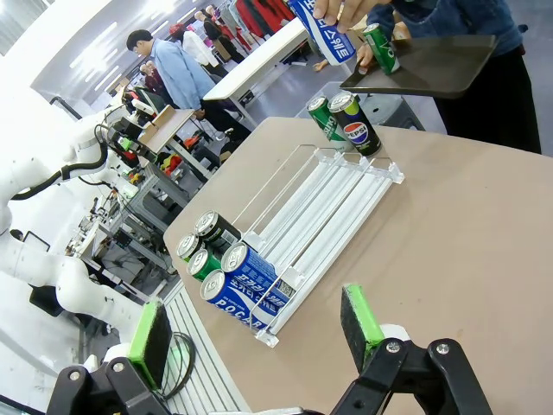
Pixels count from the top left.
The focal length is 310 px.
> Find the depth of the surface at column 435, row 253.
about 1.3 feet
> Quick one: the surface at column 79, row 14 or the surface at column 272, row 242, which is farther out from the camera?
the surface at column 79, row 14
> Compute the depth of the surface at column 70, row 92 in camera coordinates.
about 11.8 feet
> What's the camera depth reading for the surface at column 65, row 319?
about 10.0 feet
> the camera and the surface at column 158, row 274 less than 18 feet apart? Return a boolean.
true
